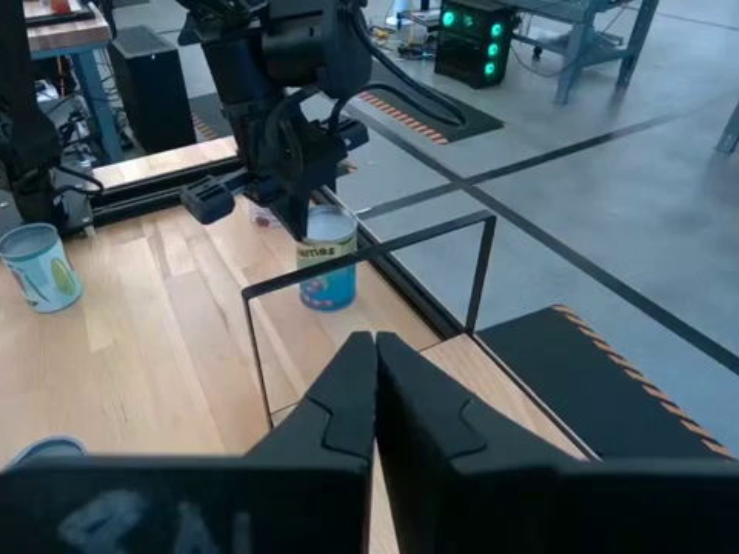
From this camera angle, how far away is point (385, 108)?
322.9 cm

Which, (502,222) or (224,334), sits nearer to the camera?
(224,334)

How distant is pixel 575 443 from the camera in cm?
39.3

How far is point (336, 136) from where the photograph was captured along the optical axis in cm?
44.6

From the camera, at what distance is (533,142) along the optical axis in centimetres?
284.7

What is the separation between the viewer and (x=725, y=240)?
2156 millimetres

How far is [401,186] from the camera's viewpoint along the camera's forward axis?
8.096 ft

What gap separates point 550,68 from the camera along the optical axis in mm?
3663

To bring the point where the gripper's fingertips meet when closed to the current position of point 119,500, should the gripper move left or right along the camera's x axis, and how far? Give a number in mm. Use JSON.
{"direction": "left", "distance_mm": 17}

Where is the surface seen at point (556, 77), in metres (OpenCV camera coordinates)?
(1.306, -1.406, 3.616)

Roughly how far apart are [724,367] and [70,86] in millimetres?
2720

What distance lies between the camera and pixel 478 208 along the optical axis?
2.32 meters

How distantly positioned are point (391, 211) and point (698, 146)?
177.1cm

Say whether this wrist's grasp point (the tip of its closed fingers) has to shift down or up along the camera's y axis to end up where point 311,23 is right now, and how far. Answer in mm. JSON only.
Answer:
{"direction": "up", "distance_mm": 200}

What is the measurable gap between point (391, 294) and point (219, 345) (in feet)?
0.67

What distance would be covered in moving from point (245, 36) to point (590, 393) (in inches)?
57.40

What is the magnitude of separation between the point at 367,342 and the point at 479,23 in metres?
3.76

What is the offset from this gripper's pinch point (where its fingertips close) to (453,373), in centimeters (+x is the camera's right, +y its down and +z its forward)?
(7.2, 6.6, 33.1)

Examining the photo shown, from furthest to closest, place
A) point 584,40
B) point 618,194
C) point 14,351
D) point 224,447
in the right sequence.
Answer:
point 584,40, point 618,194, point 14,351, point 224,447

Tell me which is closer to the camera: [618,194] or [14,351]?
[14,351]

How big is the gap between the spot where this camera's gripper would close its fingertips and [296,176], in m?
0.34

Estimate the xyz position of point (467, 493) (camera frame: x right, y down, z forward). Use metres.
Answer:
(0.011, 0.024, 0.057)

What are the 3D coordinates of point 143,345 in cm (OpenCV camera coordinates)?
(-24.4, 7.4, 51.6)

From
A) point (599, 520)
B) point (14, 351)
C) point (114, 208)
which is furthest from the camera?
point (114, 208)

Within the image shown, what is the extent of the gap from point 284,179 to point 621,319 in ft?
5.45

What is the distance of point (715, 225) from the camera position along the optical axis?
7.359 feet

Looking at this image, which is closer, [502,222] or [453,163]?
[502,222]
